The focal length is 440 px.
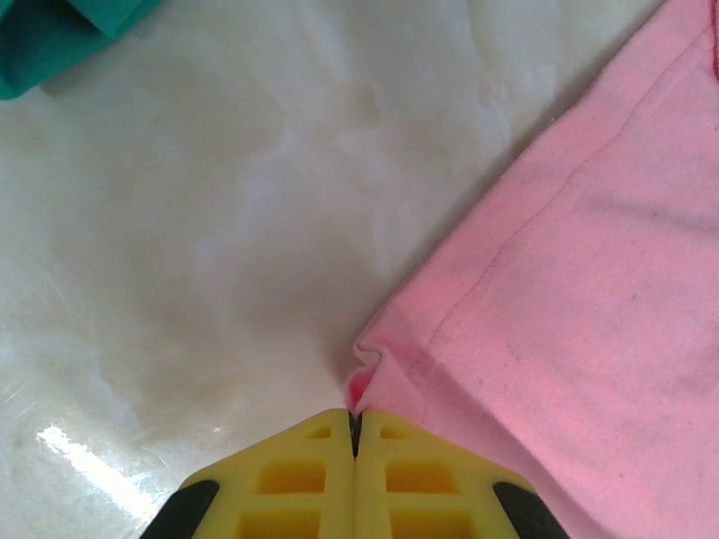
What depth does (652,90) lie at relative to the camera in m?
0.139

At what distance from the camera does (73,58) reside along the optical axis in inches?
3.42

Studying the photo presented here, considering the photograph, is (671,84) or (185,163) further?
(671,84)

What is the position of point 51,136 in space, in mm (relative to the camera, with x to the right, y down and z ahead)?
(-65, -29, 94)

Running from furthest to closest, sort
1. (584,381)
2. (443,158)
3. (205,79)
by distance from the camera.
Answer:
(584,381), (443,158), (205,79)

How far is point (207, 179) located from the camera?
4.12 inches

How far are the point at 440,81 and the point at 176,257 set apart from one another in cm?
8.3

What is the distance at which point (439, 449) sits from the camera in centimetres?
7.4

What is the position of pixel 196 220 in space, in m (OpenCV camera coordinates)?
(-0.037, -0.013, 0.105)

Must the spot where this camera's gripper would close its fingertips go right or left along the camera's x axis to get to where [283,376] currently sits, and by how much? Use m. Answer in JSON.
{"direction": "left", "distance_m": 0.019}

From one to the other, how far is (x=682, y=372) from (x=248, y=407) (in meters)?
0.149

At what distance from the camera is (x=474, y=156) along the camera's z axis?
12.5 centimetres

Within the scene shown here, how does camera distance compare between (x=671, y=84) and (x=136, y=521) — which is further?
(x=671, y=84)

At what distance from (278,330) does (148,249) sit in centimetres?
3.7

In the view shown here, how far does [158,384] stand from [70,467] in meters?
0.028

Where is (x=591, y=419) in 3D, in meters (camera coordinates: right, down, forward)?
(0.080, 0.049, 0.147)

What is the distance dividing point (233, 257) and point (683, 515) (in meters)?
0.190

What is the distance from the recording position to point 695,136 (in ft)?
0.474

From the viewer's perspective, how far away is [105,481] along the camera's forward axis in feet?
0.349

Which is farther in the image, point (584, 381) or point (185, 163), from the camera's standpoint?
point (584, 381)

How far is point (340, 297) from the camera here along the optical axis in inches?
4.68

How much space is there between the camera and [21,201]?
9.4 cm

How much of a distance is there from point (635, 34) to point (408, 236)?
9.8 centimetres

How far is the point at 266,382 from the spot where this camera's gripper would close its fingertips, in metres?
0.032

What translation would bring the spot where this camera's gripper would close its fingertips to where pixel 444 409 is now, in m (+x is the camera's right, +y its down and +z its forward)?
(0.027, 0.006, 0.037)

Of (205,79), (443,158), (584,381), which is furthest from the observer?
(584,381)

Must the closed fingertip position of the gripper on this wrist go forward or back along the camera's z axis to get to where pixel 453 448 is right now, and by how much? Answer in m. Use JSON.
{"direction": "back", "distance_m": 0.020}
